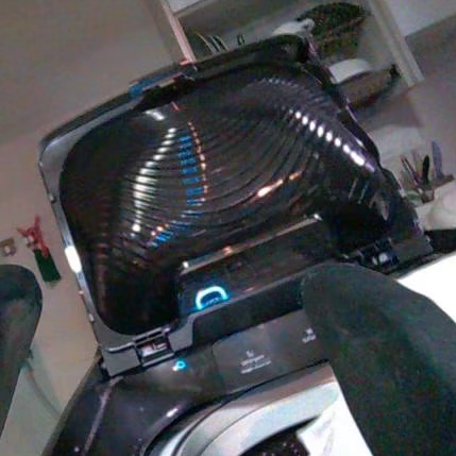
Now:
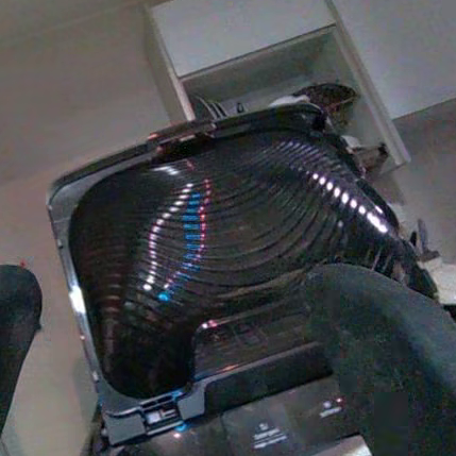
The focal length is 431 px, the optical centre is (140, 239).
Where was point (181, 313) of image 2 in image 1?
[166, 255]
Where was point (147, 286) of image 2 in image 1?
[133, 234]
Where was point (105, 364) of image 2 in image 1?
[100, 305]
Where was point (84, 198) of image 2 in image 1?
[72, 151]
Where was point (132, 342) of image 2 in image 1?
[122, 284]
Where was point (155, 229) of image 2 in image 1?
[139, 178]
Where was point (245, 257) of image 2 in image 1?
[226, 198]
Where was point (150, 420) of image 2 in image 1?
[144, 353]
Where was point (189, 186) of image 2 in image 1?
[171, 131]
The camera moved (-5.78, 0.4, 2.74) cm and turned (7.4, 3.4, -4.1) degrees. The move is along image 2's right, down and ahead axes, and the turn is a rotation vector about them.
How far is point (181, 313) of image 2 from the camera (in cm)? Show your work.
Same point in image 1: (166, 255)
Lens distortion: small
With the camera's turn undone = (166, 255) rotated by (-7.4, -3.4, 4.1) degrees = (137, 312)
Disparity in x = 137 − 181 = -44 px
Pixels from centre = 137 − 140 = -3 px
Depth = (focal length × move right − pixels from centre × move ahead) ÷ disparity = (431 × (-5.78) − (-3) × 2.74) ÷ (-44) = (-2491.18 − (-8.22)) ÷ (-44) = -2482.96 ÷ (-44) = 56.4 cm
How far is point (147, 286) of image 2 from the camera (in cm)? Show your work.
Same point in image 1: (133, 234)
Lens distortion: small
With the camera's turn undone = (133, 234) rotated by (-7.4, -3.4, 4.1) degrees = (106, 289)
Disparity in x = 106 − 147 = -41 px
Pixels from centre = 106 − 140 = -34 px
Depth = (focal length × move right − pixels from centre × move ahead) ÷ disparity = (431 × (-5.78) − (-34) × 2.74) ÷ (-41) = (-2491.18 − (-93.16)) ÷ (-41) = -2398.02 ÷ (-41) = 58.5 cm
